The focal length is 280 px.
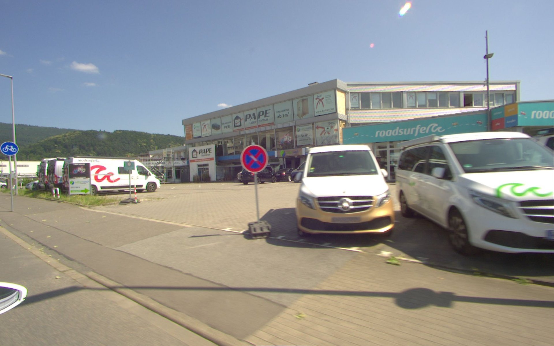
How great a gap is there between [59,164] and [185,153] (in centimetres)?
3624

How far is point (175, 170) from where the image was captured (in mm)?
50300

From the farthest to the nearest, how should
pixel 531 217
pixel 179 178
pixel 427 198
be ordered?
pixel 179 178, pixel 427 198, pixel 531 217

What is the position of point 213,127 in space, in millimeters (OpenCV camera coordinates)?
(-10392, -7892, 46097)

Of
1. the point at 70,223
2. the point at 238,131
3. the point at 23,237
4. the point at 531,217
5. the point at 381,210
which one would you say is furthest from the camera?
the point at 238,131

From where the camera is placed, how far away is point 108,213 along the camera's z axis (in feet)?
35.4

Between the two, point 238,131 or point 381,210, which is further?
point 238,131

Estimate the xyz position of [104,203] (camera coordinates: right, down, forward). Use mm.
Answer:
(-8136, 1162, 13333)

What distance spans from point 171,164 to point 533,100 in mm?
46798

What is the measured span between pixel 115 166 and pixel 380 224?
19.5 metres

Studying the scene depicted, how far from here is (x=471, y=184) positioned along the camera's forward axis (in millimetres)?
4307

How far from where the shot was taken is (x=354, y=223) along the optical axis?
4.95 m

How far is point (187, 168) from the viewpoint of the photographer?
158ft

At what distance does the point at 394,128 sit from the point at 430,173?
16478 mm

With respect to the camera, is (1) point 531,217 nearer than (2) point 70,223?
Yes

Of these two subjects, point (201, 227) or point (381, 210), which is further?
point (201, 227)

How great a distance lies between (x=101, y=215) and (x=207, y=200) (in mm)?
4630

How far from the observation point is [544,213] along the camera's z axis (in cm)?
366

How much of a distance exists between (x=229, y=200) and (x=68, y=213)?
6438mm

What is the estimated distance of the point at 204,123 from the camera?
4727cm

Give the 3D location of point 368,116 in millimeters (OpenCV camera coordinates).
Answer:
(10874, -7014, 33724)

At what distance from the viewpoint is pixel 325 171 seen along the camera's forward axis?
7169 millimetres

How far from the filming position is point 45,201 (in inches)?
610
